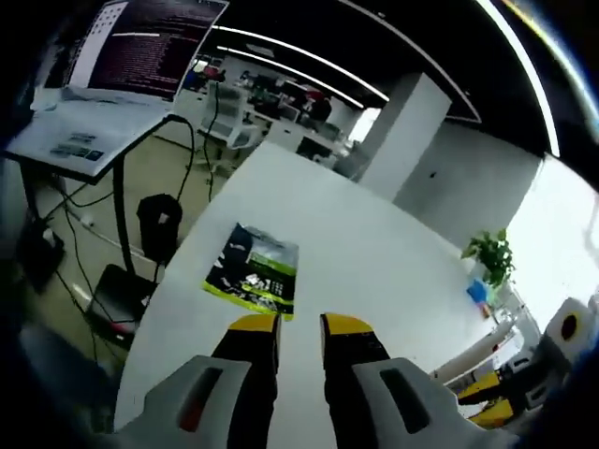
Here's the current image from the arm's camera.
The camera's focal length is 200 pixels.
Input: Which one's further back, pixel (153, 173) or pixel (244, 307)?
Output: Pixel (153, 173).
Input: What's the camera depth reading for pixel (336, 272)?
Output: 0.35 meters.
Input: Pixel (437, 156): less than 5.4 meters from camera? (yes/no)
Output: Yes.
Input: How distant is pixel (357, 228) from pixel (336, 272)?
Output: 0.25 meters.
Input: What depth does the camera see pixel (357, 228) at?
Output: 0.57 meters.
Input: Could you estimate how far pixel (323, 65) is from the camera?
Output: 3.50 meters.
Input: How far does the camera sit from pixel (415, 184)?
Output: 3.29 meters.
